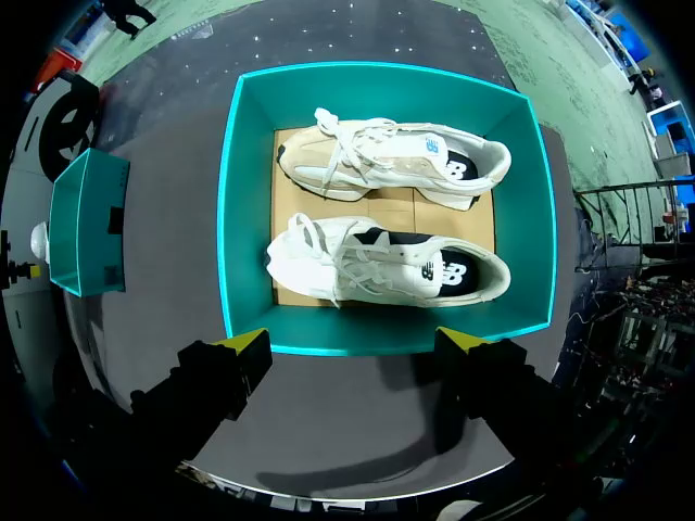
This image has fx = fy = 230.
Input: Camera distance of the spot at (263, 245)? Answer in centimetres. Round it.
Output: 29cm
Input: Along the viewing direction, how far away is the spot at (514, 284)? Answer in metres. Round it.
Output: 0.27m
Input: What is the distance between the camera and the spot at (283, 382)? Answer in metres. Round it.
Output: 0.33m
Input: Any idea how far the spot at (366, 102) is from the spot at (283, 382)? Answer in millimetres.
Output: 447mm
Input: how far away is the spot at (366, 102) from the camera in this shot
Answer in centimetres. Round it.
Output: 26cm
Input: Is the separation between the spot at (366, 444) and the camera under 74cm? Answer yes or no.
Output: yes
